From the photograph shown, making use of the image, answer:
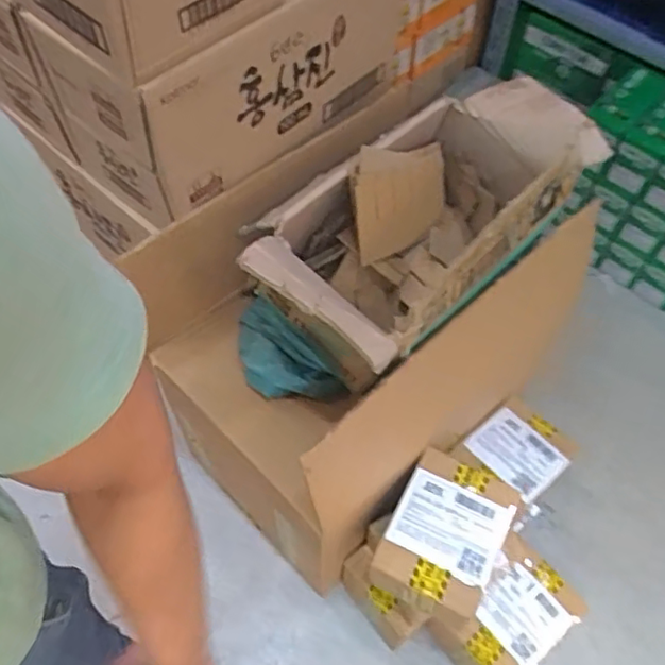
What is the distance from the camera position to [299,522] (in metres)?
0.923

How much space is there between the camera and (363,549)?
1100mm

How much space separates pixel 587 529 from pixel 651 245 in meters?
0.669

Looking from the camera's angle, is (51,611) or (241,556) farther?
(241,556)

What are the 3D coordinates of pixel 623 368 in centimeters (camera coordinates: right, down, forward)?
(69.7, 8.5, 156.5)

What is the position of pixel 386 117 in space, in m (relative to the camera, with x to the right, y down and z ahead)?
(0.089, -0.356, 1.081)

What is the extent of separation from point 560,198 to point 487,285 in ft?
0.582

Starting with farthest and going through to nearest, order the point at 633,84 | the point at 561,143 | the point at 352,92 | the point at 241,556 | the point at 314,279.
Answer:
the point at 633,84
the point at 241,556
the point at 352,92
the point at 561,143
the point at 314,279

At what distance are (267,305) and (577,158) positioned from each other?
493 millimetres

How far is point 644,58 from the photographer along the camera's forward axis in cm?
150.2

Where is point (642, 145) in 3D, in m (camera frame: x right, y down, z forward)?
(0.676, -0.409, 1.424)

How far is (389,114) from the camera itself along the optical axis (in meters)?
1.086

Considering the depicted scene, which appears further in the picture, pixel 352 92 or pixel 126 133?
pixel 352 92

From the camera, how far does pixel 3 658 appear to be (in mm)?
446

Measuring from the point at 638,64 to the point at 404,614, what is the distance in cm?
132.1

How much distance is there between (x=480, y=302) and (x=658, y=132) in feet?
2.588

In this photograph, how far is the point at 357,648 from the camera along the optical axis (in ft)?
3.850

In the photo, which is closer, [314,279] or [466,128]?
[314,279]

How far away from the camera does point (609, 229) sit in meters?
1.567

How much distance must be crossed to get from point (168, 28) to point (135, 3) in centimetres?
5.1

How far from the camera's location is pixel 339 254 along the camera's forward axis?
92.8cm

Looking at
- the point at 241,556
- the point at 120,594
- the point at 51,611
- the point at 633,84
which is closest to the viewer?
the point at 120,594

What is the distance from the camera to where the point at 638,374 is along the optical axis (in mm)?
1551
